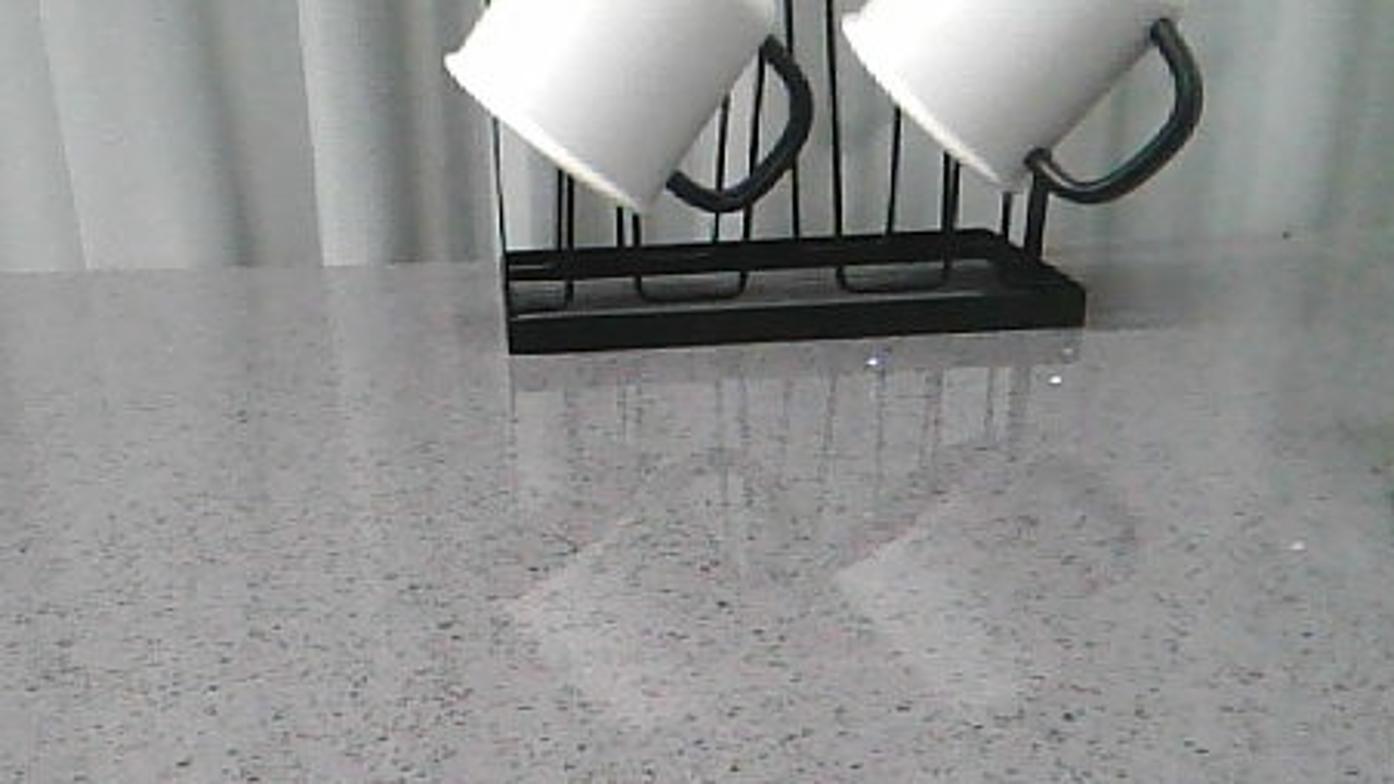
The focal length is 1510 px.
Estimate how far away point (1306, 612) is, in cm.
35.0
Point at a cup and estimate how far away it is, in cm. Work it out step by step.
Position in the image: (994, 41)
Endpoints: (874, 75), (1198, 75)
Size in pixels = 1198 - 874 = 324 px
Actual size ≈ 11.0 cm
Distance = focal length × actual size / size in pixels = 1510 × 11.0 / 324 = 51.3 cm
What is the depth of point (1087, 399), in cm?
50.2
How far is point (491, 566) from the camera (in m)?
0.395
